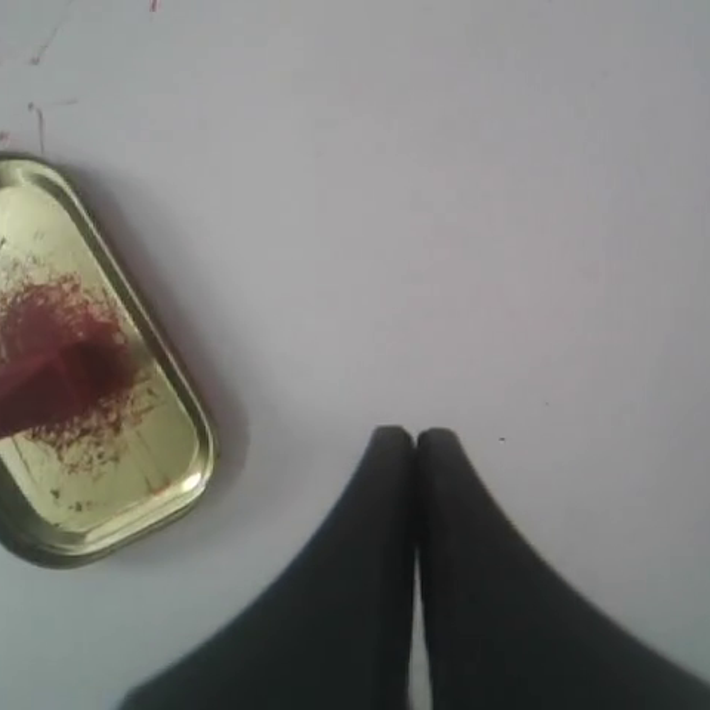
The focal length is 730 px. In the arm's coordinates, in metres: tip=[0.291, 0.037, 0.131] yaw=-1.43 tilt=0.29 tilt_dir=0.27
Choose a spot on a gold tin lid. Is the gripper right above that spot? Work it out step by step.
Gold tin lid: pixel (65, 491)
Going straight down, the gripper lands at: (413, 390)
Error right in the picture ≈ -0.118 m
Error up in the picture ≈ -0.038 m
Picture right, in the arm's axes = (cos(yaw), sin(yaw)) = (cos(-1.43), sin(-1.43)) = (0.140, -0.990)
Picture up, in the arm's axes = (-sin(yaw), cos(yaw)) = (0.990, 0.140)
Move = error right × picture right + error up × picture up = -0.118 × (0.140, -0.990) + (-0.038) × (0.990, 0.140) = (-0.054, 0.111) m
Goal = tip + move = (0.291, 0.037) + (-0.054, 0.111) = (0.237, 0.148) m
Distance to move = √((-0.054)² + 0.111²) = 0.123 m
Lined up (within 0.02 m)? 0.123 ≥ 0.02, so no
